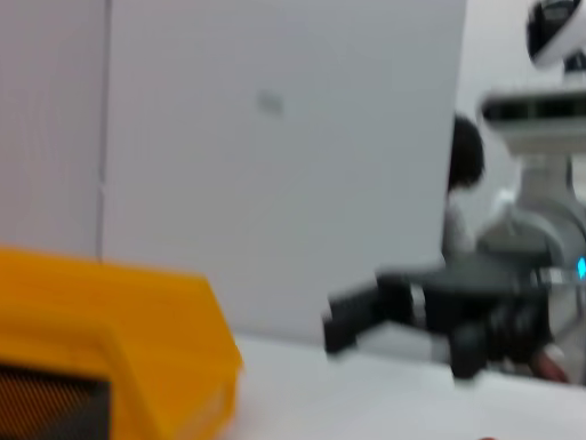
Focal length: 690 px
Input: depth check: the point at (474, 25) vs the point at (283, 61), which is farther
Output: the point at (474, 25)
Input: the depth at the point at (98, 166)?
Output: about 82.1 cm
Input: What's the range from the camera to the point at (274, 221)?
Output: about 77.9 cm
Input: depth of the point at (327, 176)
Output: about 76.0 cm
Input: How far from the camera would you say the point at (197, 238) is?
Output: about 80.2 cm
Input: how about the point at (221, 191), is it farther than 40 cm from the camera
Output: yes
